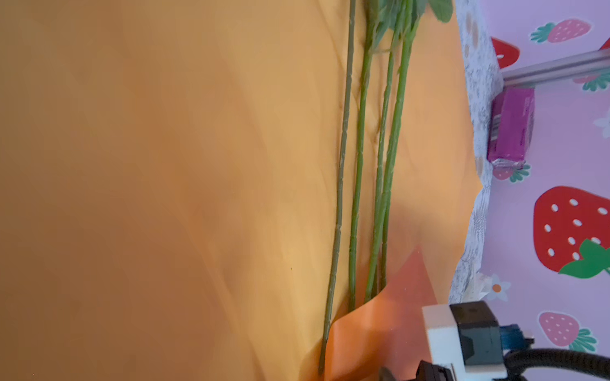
Is the spot at pixel (540, 174) farther from the camera than the spot at pixel (74, 26), or is it the other way around? Answer in JSON. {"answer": "spot at pixel (540, 174)"}
Is the spot at pixel (296, 10) farther from the camera than the spot at pixel (405, 237), or is it the other way around? Answer in JSON. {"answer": "spot at pixel (405, 237)"}
Is the spot at pixel (114, 217) farther from the camera than the spot at pixel (466, 296), or is it the other way around? Answer in JSON. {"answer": "spot at pixel (466, 296)"}
How far back from the lens is the spot at pixel (240, 52) (inches)? Round it. Answer in JSON. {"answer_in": 6}
